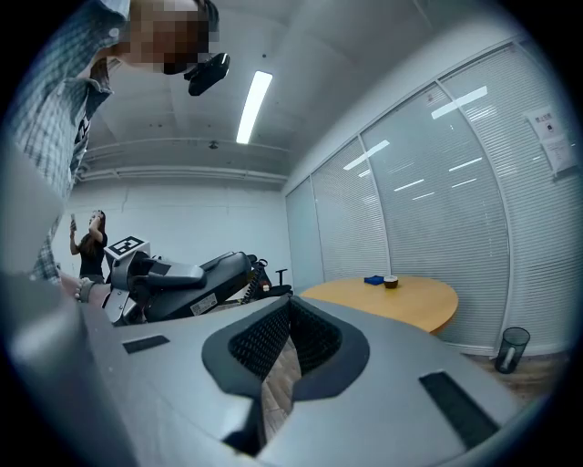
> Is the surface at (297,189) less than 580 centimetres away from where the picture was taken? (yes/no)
Yes
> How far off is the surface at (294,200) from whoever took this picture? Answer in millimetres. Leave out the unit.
2887
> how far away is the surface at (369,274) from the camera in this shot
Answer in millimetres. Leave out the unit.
1393
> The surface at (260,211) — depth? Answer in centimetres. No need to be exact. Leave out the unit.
310
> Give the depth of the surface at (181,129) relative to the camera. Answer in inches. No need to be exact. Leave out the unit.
82
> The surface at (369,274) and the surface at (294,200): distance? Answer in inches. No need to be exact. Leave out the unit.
81
